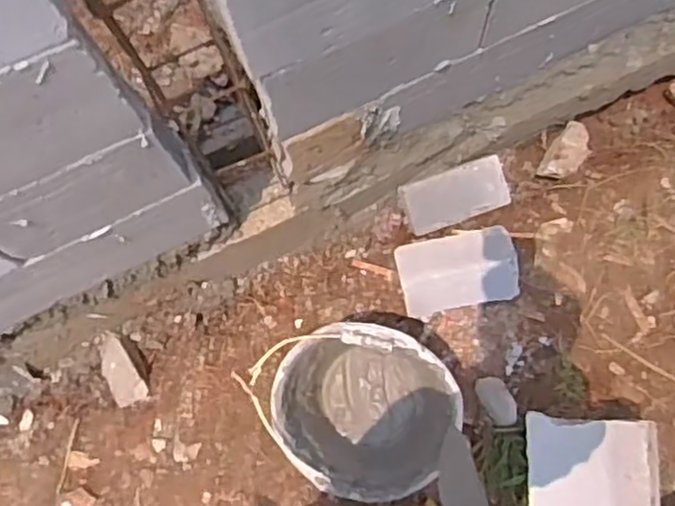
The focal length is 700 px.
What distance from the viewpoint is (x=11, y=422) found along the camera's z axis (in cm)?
137.0

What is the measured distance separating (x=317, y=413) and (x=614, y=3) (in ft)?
2.81

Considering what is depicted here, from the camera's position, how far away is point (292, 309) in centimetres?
127.6

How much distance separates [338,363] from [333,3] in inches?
25.88

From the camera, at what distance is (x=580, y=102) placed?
4.406ft

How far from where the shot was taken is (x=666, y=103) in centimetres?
148.5

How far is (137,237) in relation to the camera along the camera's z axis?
44.12 inches

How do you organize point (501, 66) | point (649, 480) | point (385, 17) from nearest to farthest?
point (385, 17)
point (649, 480)
point (501, 66)

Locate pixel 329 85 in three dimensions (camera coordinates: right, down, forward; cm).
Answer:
(-0.5, -22.6, 96.9)

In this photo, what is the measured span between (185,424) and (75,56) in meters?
0.78

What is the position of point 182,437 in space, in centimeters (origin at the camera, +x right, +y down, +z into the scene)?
(-26.9, 33.2, 129.7)

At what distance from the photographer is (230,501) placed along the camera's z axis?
4.067 feet

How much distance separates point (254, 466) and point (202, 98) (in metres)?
0.65

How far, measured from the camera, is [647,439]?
101.5 cm

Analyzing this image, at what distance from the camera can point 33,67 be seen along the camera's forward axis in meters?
0.68

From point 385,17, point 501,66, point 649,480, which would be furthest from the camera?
point 501,66

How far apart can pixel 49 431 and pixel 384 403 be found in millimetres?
625

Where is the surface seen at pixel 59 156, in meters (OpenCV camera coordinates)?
(-0.306, -0.108, 0.837)

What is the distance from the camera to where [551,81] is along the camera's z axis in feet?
4.23

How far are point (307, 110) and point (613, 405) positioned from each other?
74.0 cm

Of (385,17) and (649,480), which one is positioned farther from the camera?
(649,480)
